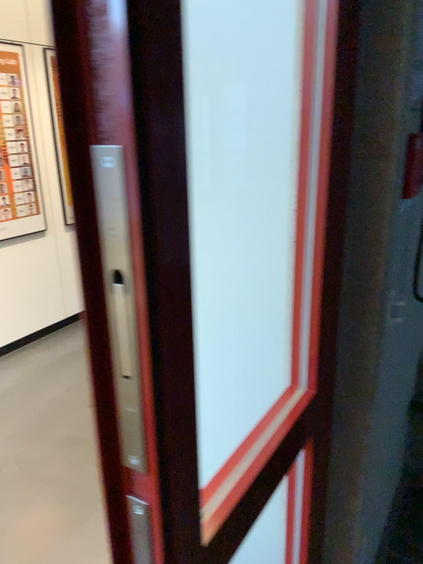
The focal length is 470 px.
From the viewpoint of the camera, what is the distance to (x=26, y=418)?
2.70 meters

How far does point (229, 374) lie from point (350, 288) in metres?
0.50

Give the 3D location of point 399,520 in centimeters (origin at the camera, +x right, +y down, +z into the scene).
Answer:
(77, 100, 192)

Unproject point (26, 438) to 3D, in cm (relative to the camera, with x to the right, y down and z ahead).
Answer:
(-99, 88, 252)

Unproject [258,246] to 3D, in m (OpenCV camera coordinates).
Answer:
(0.12, -0.08, 1.24)

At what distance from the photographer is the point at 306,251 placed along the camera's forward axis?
88cm

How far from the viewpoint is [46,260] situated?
364 centimetres

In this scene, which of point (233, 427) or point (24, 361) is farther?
point (24, 361)

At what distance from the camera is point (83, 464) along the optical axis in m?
2.31

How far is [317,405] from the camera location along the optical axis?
94 cm

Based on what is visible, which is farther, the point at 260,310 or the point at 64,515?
the point at 64,515

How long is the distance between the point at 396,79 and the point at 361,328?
483 mm

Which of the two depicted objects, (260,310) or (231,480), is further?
(260,310)

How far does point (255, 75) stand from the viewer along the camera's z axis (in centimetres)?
111

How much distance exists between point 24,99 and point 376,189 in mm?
3086

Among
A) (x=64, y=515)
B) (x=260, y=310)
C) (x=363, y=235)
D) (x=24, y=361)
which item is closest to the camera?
(x=363, y=235)

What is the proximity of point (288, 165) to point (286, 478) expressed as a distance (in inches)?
28.1

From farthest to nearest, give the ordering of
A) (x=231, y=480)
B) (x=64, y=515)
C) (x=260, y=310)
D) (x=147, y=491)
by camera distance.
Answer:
(x=64, y=515)
(x=260, y=310)
(x=231, y=480)
(x=147, y=491)

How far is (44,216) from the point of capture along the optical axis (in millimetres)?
3582

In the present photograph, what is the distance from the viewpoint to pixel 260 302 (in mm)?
1279

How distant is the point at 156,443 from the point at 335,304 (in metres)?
0.54

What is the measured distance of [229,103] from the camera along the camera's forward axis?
1.16 metres

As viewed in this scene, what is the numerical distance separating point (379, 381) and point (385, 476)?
0.81m
